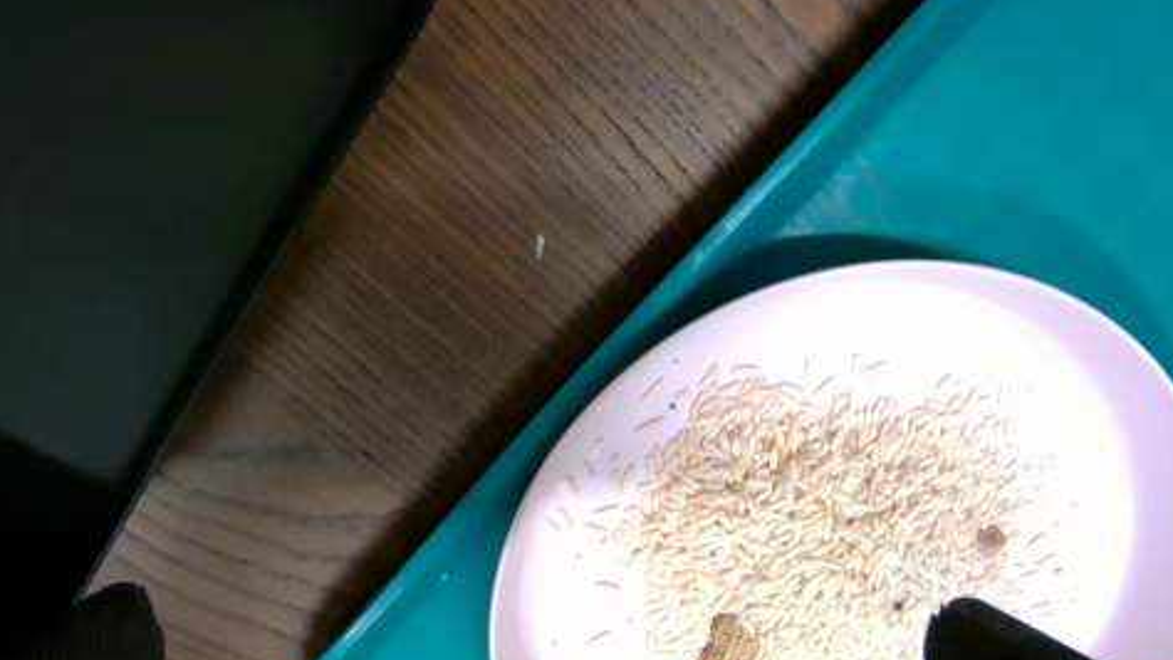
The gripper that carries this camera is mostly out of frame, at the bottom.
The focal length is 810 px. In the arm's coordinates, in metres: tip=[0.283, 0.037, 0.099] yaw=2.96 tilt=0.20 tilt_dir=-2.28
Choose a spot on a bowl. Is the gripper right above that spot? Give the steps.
Bowl: at (921, 317)
Going straight down, the gripper lands at: (503, 360)
Gap right in the image ≈ 0.098 m
Gap up in the image ≈ 0.013 m
Image right, in the arm's axes = (cos(yaw), sin(yaw)) = (cos(2.96), sin(2.96)) = (-0.984, 0.181)
Image up, in the arm's axes = (-sin(yaw), cos(yaw)) = (-0.181, -0.984)
Move = gap right · image right + gap up · image up = 0.098 · (-0.984, 0.181) + 0.013 · (-0.181, -0.984) = (-0.099, 0.005) m
New position = tip + move = (0.283, 0.037) + (-0.099, 0.005) = (0.184, 0.042) m
Length of the move = √((-0.099)² + 0.005²) = 0.099 m
Lined up (within 0.02 m)? 0.099 ≥ 0.02, so no
